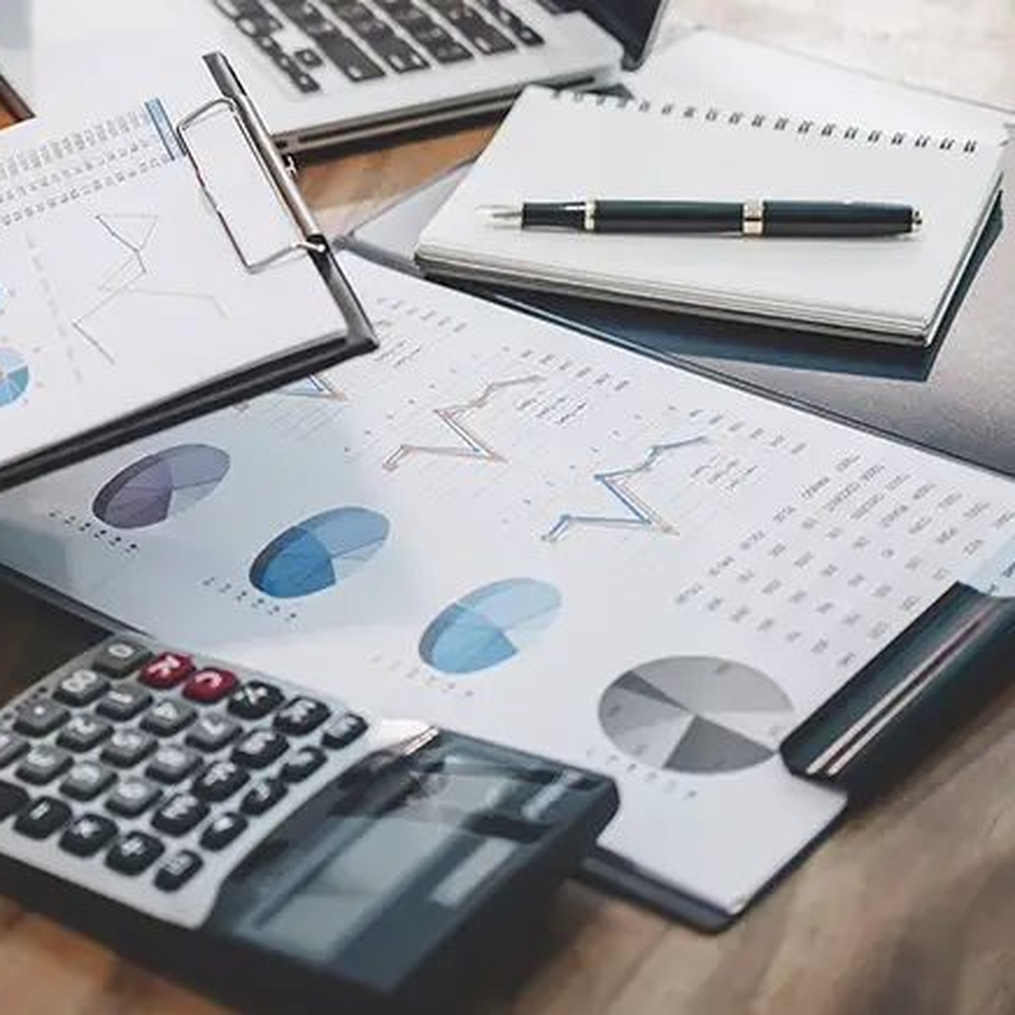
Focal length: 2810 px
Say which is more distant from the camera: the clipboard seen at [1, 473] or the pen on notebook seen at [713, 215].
Looks like the pen on notebook.

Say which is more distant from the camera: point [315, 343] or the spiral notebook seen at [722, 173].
Looks like the spiral notebook seen at [722, 173].

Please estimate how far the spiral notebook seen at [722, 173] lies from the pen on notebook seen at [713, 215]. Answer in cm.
It's about 3.5 cm.

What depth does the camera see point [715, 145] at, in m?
The camera is 0.963 m from point [715, 145].

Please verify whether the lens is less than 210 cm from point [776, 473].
Yes.

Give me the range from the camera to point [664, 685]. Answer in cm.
Roughly 76.0 cm from the viewpoint.

